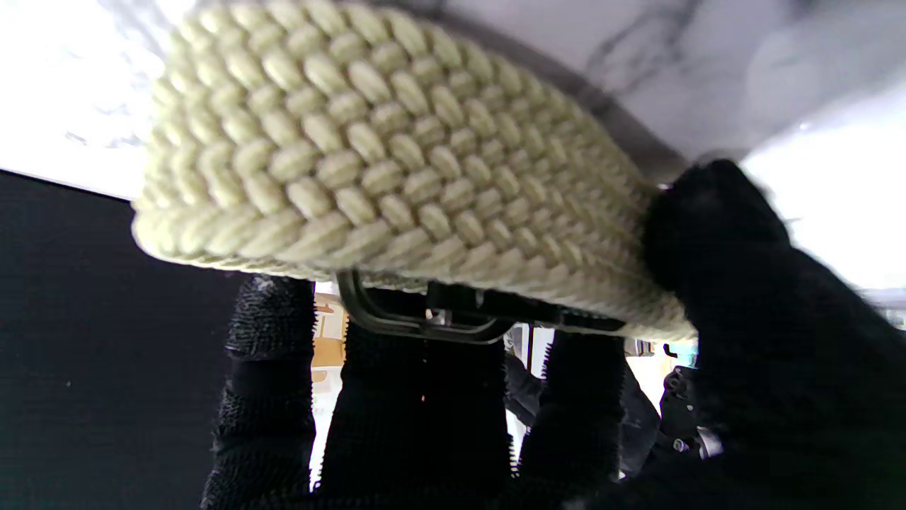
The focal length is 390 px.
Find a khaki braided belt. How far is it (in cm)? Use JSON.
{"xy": [363, 147], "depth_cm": 5.1}
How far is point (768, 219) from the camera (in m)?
0.061
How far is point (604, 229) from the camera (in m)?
0.068
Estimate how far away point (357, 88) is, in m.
0.051
